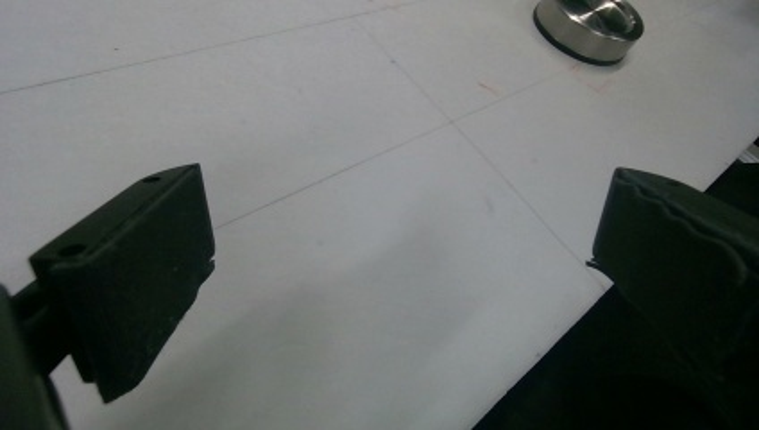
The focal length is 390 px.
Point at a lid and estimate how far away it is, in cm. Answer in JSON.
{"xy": [589, 24], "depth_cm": 25.5}
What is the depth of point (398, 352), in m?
0.137
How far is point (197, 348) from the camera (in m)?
0.122
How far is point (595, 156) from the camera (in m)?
0.217
